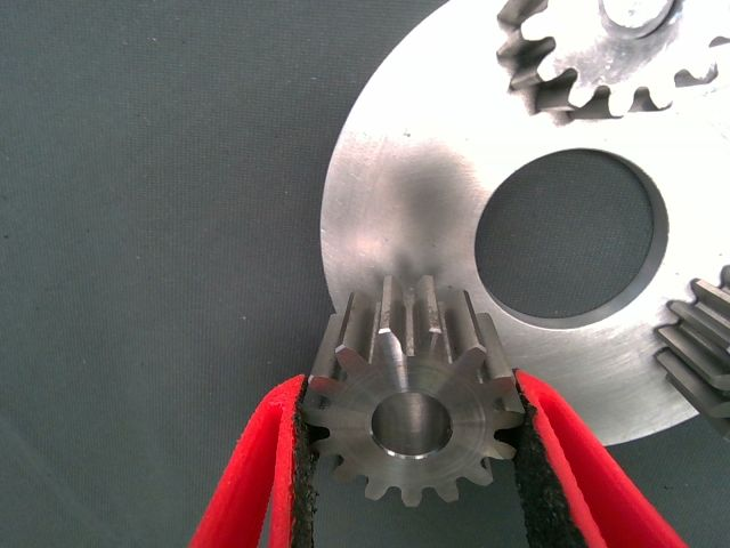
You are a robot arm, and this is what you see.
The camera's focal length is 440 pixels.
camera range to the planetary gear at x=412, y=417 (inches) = 3.4
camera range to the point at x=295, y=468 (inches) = 2.9
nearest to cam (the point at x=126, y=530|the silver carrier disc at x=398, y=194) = silver carrier disc at x=398, y=194
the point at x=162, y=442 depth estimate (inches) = 6.4
